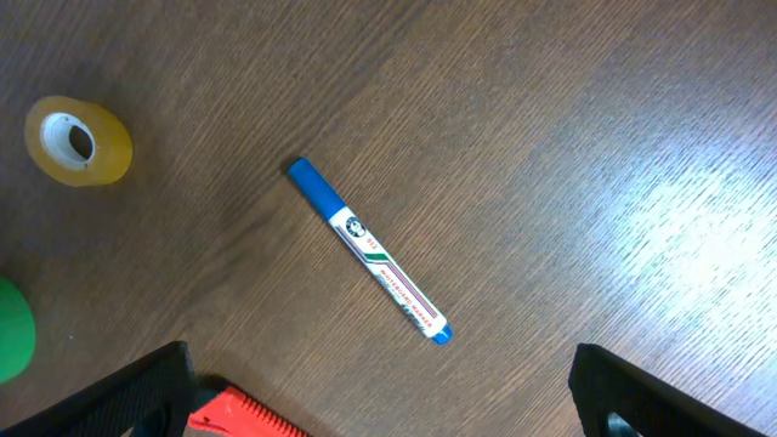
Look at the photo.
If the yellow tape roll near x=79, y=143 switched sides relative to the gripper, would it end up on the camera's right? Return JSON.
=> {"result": "yes"}
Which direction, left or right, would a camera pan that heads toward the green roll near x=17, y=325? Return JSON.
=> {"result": "left"}
